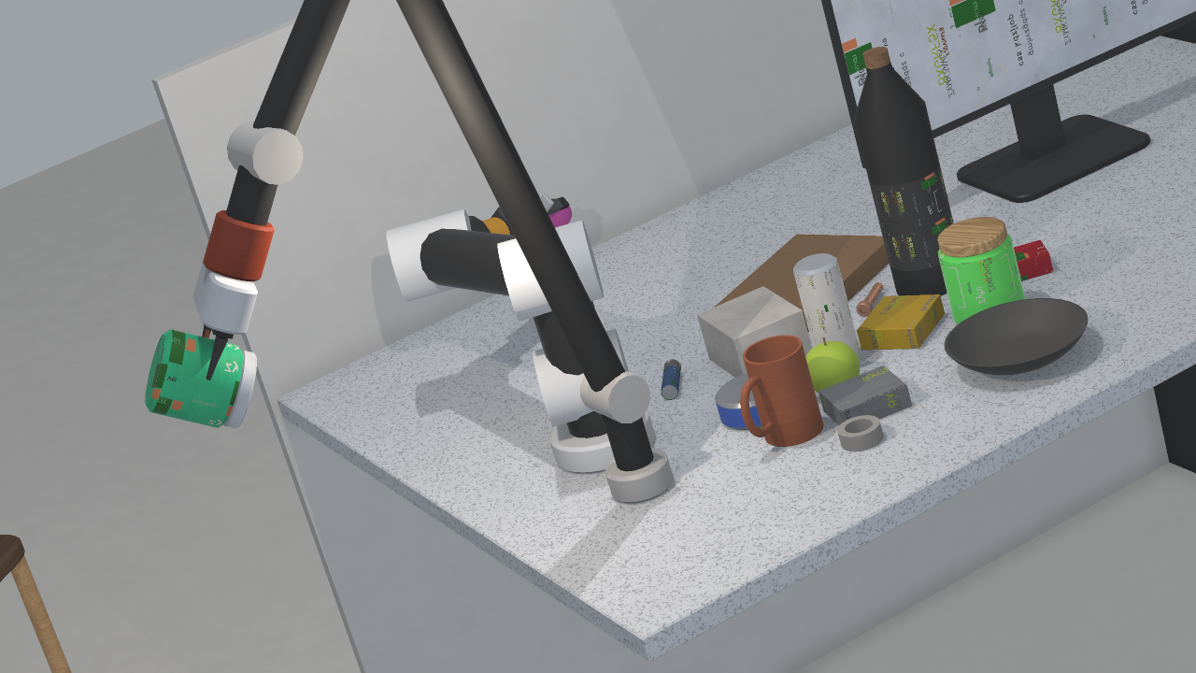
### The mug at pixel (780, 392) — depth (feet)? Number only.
10.3

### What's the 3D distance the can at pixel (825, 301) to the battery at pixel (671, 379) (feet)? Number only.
0.7

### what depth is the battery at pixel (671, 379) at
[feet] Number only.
11.1

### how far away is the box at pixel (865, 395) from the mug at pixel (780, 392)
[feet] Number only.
0.3

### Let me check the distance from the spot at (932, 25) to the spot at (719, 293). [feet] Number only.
1.4

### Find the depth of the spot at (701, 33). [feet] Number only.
12.7

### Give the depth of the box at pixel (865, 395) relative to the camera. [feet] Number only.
10.4

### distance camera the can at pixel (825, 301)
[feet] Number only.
10.7

